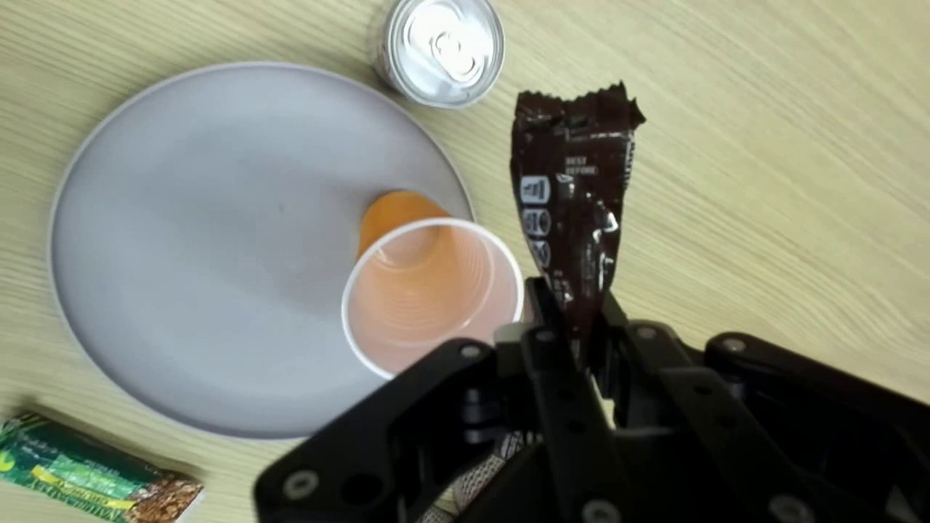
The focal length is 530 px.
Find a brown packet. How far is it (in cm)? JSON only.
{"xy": [572, 144], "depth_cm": 12.8}
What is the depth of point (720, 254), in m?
0.457
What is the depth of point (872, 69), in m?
0.426
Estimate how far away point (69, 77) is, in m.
0.294
